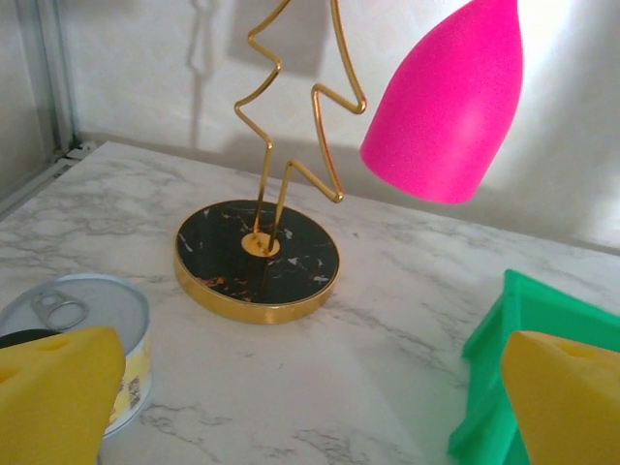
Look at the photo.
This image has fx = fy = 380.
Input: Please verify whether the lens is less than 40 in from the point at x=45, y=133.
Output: Yes
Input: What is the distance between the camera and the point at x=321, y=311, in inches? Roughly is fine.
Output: About 13 in
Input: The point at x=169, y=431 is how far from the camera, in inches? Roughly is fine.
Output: About 9 in
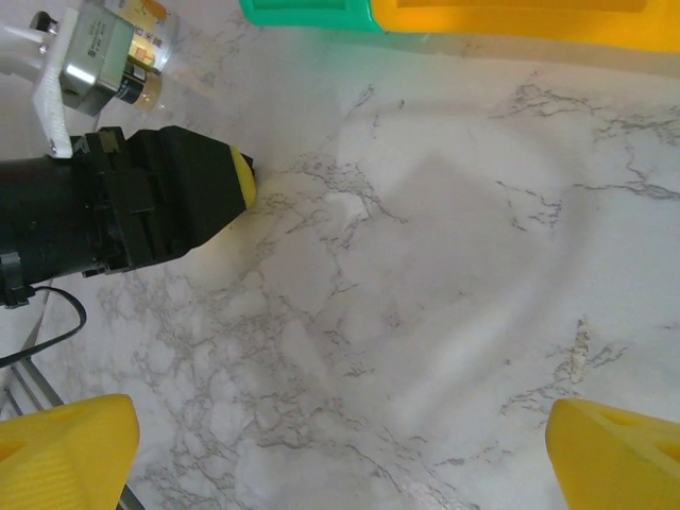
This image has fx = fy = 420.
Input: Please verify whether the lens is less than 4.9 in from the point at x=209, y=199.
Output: No
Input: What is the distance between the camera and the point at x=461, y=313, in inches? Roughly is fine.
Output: About 6 in
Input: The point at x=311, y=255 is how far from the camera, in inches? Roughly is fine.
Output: About 9 in
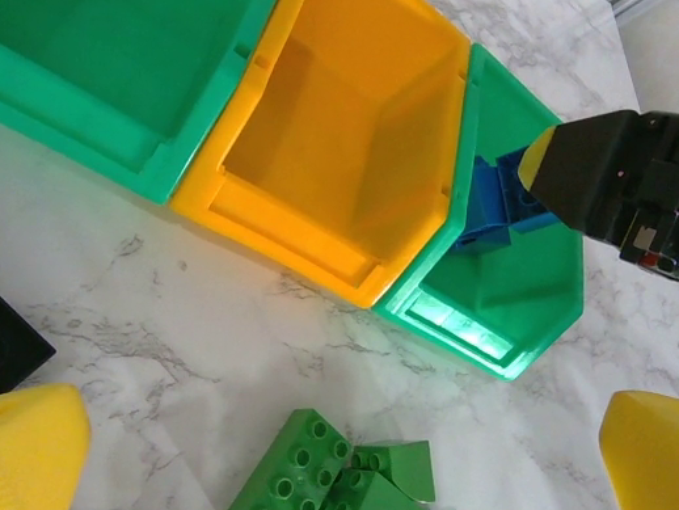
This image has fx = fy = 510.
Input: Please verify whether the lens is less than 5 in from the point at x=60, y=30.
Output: No
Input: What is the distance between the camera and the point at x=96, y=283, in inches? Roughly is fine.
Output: About 9 in
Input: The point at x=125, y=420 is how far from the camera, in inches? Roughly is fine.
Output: About 9 in
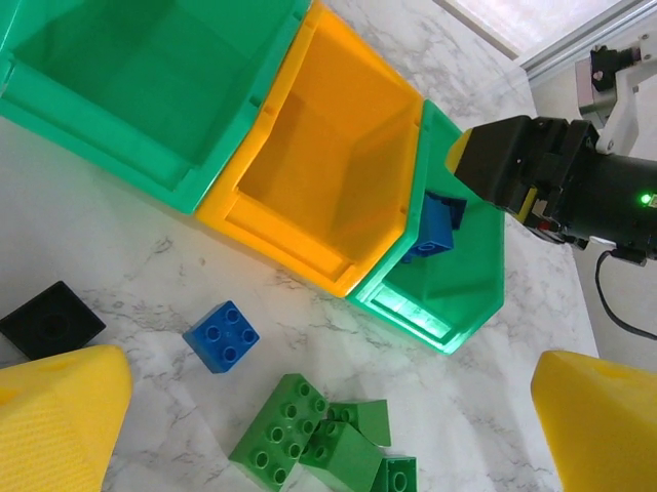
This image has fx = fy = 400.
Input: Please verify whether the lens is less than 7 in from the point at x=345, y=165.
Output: No
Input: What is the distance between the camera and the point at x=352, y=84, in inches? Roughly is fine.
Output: About 13 in
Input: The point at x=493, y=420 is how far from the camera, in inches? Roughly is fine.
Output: About 16 in
